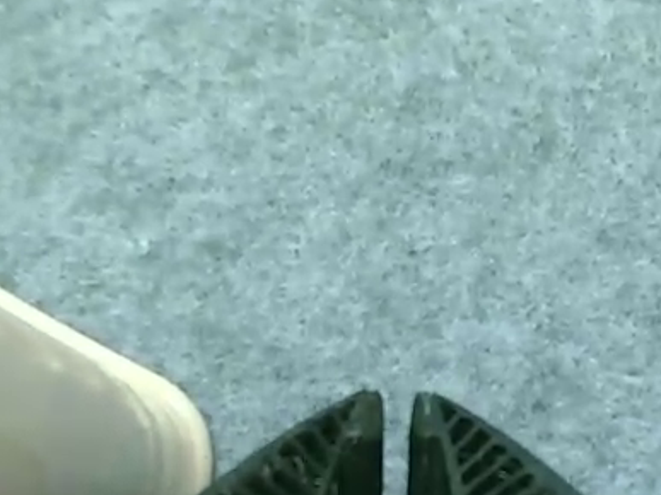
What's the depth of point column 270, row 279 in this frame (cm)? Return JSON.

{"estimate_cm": 14.4}

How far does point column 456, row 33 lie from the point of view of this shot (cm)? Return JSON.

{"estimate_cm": 15.3}

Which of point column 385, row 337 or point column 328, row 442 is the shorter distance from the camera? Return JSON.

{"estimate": "point column 328, row 442"}

